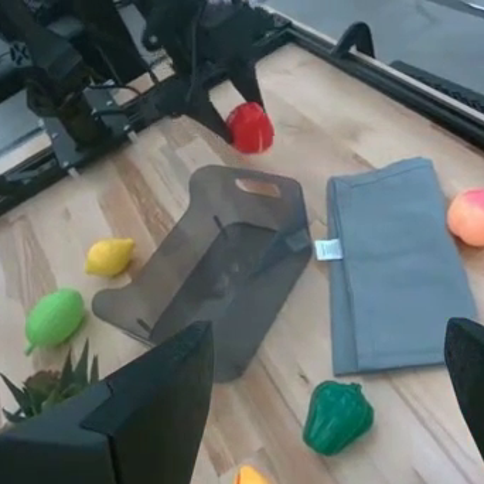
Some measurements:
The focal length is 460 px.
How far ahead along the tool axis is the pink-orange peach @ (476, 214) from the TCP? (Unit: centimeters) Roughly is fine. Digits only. 30
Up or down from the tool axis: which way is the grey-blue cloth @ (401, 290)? down
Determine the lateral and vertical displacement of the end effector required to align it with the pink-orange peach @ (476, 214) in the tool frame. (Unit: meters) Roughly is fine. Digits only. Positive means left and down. (-0.16, 0.05)
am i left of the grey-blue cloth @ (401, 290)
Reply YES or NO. YES
